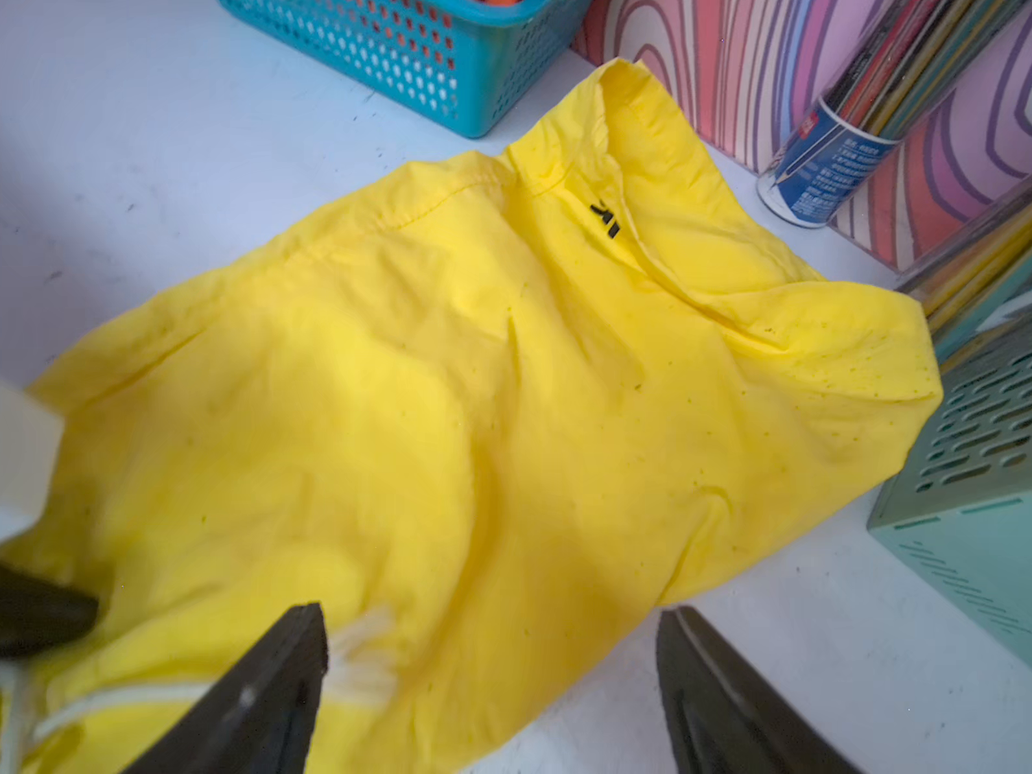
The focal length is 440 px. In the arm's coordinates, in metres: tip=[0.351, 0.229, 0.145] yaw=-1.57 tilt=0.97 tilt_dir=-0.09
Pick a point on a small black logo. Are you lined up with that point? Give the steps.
Small black logo: pixel (605, 218)
Where the gripper would land if lowered vertically: (471, 637)
Offset right in the image ~ 0.081 m
Offset up in the image ~ 0.241 m
Image right, in the arm's axes = (cos(yaw), sin(yaw)) = (cos(-1.57), sin(-1.57)) = (0.001, -1.000)
Image up, in the arm's axes = (-sin(yaw), cos(yaw)) = (1.000, 0.001)
Move = offset right * image right + offset up * image up = 0.081 * (0.001, -1.000) + 0.241 * (1.000, 0.001) = (0.241, -0.081) m
Target = tip + move = (0.351, 0.229) + (0.241, -0.081) = (0.592, 0.148) m
Length of the move = sqrt(0.241**2 + (-0.081)**2) = 0.254 m
Lined up (within 0.02 m)? 0.254 >= 0.02, so no
